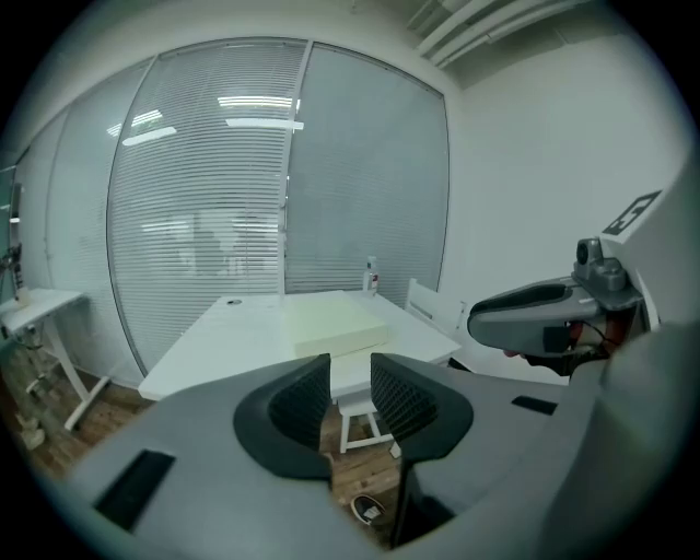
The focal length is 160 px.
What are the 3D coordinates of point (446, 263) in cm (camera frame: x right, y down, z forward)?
(73.4, -9.6, 117.5)

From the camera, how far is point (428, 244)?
111.1 cm

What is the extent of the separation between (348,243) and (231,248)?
1.922 ft

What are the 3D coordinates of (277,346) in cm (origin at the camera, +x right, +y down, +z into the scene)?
(-18.5, 17.5, 36.9)

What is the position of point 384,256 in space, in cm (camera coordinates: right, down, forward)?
(19.7, -11.6, 98.8)

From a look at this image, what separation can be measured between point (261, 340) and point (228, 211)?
61.5 cm

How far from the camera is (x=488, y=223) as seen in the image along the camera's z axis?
2.976ft

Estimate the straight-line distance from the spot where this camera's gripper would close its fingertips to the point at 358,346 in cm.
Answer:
31.7

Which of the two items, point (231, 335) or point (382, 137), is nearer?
point (231, 335)

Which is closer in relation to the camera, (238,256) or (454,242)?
(238,256)

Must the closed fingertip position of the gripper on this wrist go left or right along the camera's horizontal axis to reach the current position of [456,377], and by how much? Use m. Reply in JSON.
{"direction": "right", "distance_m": 0.042}

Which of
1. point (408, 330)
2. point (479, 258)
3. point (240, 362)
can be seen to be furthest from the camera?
point (479, 258)

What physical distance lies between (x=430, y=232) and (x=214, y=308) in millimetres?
1283

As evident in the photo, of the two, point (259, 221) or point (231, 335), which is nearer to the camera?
point (231, 335)

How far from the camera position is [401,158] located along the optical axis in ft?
2.90

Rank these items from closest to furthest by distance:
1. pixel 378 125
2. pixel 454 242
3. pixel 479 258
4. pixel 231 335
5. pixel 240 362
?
pixel 240 362, pixel 231 335, pixel 378 125, pixel 479 258, pixel 454 242

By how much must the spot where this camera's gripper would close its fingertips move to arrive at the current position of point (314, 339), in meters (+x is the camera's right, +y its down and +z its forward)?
(-0.092, 0.090, 0.238)

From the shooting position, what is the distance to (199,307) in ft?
2.11

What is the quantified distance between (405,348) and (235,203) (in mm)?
882

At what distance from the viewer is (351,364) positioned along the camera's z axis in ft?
1.15

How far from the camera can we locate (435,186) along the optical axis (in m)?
1.03

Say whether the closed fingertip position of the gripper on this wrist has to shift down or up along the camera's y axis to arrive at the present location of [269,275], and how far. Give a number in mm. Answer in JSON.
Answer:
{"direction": "up", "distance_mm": 55}

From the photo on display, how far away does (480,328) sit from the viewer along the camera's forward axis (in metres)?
0.10

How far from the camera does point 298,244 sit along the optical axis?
2.566 ft

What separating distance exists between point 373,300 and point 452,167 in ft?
4.00

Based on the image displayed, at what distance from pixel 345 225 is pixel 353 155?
0.40 meters

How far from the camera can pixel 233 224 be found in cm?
64.1
